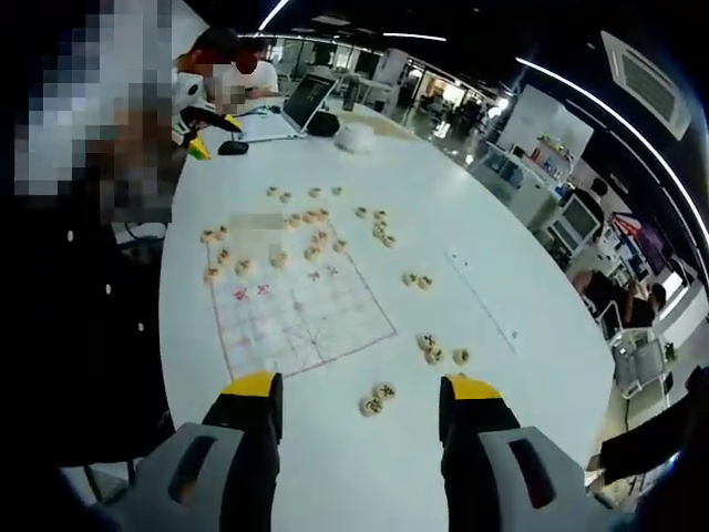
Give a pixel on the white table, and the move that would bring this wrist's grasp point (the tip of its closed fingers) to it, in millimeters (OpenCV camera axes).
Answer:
(487,255), offset (328, -87, 435)

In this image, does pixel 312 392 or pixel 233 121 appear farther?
pixel 233 121

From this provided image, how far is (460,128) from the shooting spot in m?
4.286

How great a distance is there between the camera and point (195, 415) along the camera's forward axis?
18.7cm

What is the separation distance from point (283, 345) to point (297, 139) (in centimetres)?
74.0

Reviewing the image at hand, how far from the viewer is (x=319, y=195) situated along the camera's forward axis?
52.8cm

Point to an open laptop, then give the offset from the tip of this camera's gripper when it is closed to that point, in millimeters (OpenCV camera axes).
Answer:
[305,102], offset (-233, -702, 605)

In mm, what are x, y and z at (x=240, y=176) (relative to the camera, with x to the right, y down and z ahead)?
(-308, -231, 508)

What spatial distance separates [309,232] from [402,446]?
39.3cm

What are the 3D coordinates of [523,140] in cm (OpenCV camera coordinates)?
(321.8, -252.6, 330.3)

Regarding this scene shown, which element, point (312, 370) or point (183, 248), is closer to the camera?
point (312, 370)

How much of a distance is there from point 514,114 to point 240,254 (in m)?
5.451

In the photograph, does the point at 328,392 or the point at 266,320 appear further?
the point at 266,320

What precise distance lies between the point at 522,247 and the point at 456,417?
801mm

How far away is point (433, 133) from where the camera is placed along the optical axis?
185.76 inches

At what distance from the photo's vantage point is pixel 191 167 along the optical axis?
1.615ft

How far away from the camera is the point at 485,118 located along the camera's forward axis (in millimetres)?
3779

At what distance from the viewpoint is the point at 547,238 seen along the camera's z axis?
90.13 inches

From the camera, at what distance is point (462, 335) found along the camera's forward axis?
0.374m
